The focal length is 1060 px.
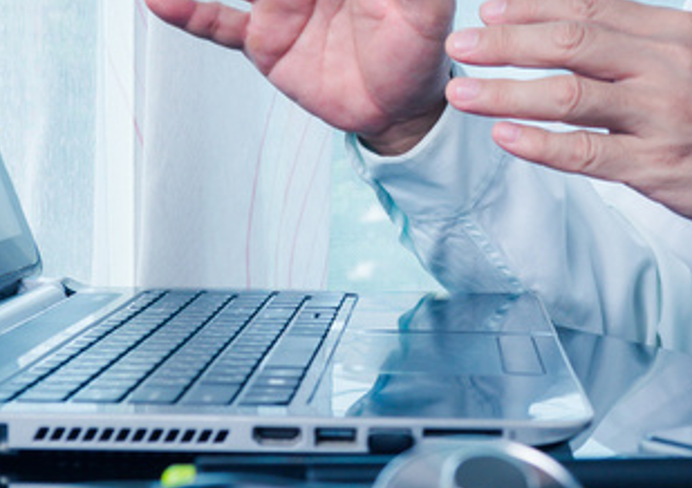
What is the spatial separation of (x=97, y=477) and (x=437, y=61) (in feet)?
1.26

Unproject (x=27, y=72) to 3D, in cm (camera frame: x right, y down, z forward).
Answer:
(-34, -18, 113)

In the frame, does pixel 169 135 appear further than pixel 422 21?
Yes

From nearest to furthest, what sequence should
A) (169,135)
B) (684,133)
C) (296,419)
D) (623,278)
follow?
(296,419), (684,133), (623,278), (169,135)

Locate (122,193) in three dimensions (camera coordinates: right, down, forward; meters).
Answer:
(-0.25, -0.06, 1.19)

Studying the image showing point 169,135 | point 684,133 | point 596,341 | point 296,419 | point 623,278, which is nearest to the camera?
point 296,419

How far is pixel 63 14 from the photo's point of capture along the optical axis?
114 cm

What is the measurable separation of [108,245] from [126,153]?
11cm

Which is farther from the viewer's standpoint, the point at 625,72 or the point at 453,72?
the point at 453,72

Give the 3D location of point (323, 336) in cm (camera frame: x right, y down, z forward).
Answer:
(-1, 5, 58)

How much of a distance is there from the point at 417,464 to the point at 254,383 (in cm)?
18

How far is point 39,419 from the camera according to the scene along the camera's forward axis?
0.40 meters

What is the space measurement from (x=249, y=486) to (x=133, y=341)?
0.92 ft

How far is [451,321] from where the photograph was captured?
2.12ft

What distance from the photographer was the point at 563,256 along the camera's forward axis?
80 cm

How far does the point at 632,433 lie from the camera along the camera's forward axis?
1.52ft

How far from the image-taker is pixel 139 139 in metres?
1.16

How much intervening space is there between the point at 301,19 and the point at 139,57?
483 mm

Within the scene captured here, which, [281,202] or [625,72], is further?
[281,202]

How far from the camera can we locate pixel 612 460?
1.23ft

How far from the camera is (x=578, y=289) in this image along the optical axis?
32.0 inches

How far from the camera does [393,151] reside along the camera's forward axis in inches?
29.8

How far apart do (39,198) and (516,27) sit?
720 millimetres
